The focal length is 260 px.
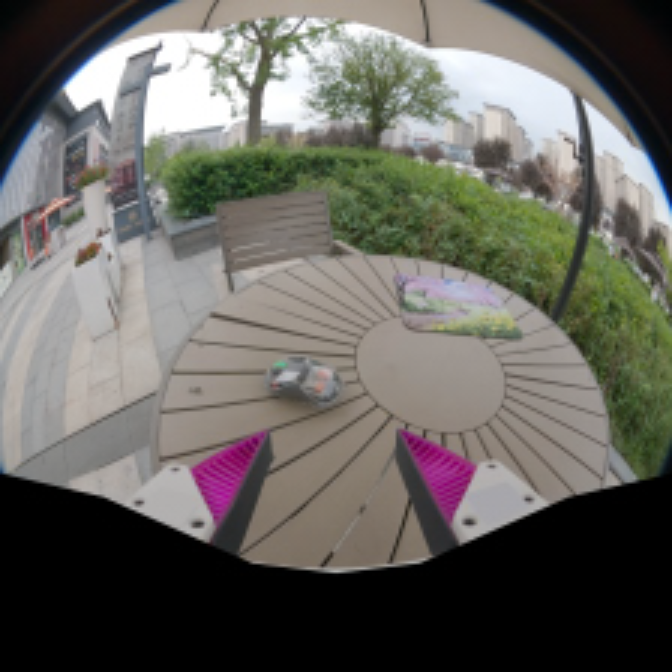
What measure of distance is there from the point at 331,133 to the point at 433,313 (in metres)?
5.938

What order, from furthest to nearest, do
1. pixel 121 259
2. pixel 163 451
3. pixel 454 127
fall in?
pixel 454 127 → pixel 121 259 → pixel 163 451

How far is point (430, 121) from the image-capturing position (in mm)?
4057

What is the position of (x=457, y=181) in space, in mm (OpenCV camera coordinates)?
(1424, -1806, 2452)

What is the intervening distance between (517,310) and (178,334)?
6.223ft

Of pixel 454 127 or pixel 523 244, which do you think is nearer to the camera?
pixel 523 244

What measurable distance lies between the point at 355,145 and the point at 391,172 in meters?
3.263

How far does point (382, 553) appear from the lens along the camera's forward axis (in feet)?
0.582

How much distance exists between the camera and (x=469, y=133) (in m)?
3.902

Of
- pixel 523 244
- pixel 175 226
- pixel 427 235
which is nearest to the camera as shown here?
pixel 523 244

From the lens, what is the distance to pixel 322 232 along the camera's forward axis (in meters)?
1.116

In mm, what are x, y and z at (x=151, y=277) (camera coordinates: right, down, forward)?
(-2034, -633, 2305)

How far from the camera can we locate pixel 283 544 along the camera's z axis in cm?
18.2

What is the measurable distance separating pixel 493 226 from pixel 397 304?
183.9 centimetres

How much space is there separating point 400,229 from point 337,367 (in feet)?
6.899

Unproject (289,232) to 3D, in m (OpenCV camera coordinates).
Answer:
(-0.201, -0.439, 1.053)

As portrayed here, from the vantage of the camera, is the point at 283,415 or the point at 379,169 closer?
the point at 283,415

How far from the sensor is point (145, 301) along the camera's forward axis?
1.934m

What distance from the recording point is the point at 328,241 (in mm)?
1141

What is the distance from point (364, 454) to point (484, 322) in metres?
0.375

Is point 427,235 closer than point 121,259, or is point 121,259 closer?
point 427,235

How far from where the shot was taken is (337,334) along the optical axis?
0.432 meters

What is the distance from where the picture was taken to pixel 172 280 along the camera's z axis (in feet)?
7.294
